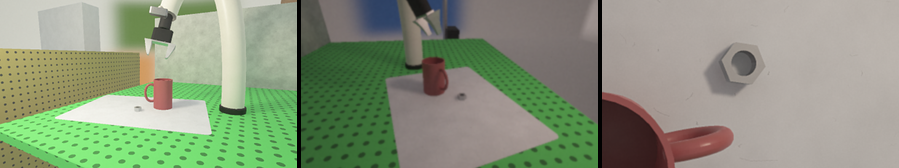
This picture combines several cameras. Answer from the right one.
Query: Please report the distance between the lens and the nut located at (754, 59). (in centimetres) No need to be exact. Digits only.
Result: 33
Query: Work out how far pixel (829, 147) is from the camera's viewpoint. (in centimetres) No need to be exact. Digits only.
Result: 36
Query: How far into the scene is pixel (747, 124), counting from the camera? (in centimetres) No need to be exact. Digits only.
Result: 34
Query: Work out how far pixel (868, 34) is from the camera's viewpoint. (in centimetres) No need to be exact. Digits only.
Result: 36
